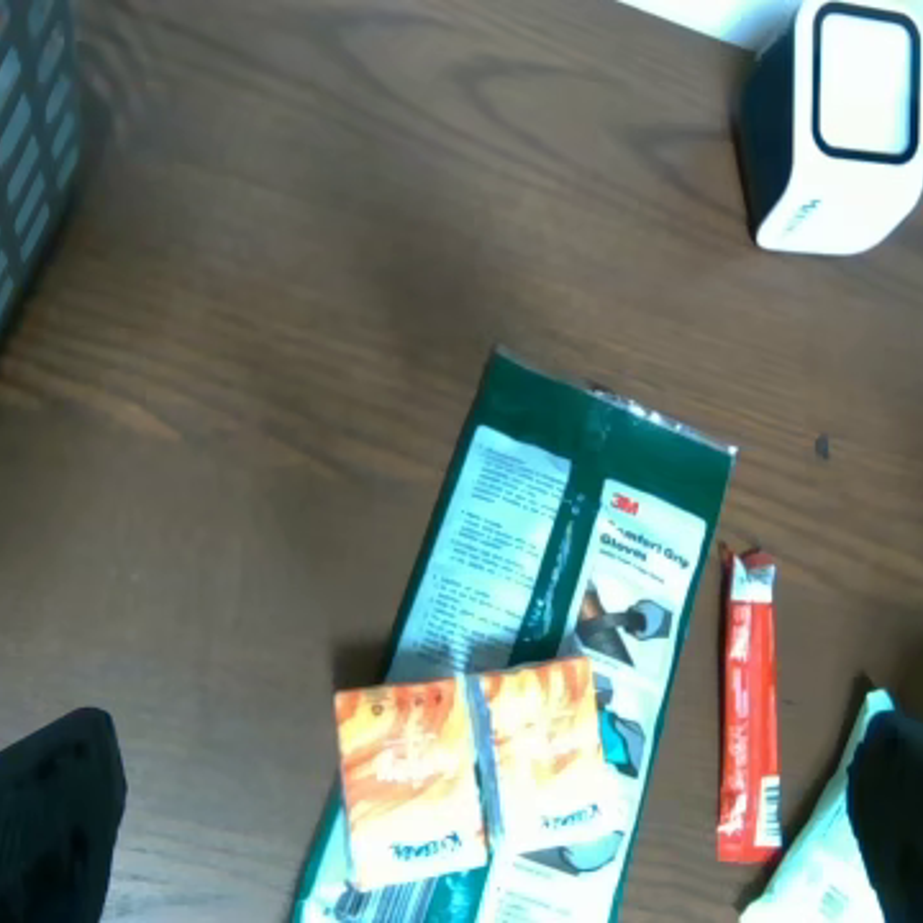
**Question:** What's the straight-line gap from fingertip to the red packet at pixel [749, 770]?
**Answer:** Around 13.7 in, I'd say.

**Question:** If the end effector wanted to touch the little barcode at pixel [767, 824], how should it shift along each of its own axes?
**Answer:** The gripper should go 5.4 in to the right, 10.1 in down and 8.3 in forward.

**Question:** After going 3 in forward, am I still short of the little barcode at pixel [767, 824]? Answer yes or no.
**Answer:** yes

